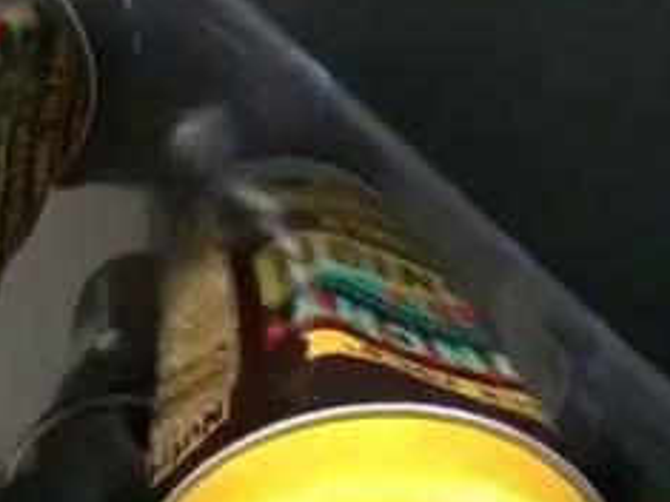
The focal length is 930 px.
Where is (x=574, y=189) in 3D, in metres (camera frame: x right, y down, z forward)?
(0.051, -0.013, 0.202)

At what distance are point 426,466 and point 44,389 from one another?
0.141 meters

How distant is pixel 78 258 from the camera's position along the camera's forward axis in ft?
0.622

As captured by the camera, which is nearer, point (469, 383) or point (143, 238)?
point (469, 383)

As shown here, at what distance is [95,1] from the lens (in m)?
0.162

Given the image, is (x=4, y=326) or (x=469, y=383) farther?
(x=4, y=326)

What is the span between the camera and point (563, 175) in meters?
0.201

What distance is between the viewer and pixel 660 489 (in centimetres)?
8.8

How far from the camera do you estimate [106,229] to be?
188 millimetres

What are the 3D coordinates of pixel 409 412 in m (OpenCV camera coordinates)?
(0.006, 0.015, 0.083)

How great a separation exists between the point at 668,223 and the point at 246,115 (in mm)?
96

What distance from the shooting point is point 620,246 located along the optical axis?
0.208 metres

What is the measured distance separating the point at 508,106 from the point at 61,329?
0.105 metres

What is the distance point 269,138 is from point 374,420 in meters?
0.114

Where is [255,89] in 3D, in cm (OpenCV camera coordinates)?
(-1.6, -3.2, 18.4)

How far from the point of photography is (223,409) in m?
0.091

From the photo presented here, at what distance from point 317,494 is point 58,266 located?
130 mm

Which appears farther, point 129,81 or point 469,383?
point 129,81

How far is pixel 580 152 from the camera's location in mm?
200

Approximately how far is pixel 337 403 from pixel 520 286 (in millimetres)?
130

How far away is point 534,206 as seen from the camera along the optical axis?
202mm
